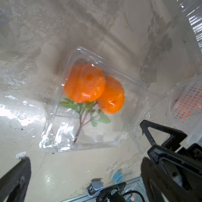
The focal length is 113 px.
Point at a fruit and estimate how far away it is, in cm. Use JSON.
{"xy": [84, 83], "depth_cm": 16.2}
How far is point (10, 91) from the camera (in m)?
0.156
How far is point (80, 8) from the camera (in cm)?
15.5
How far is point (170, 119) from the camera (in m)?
0.473
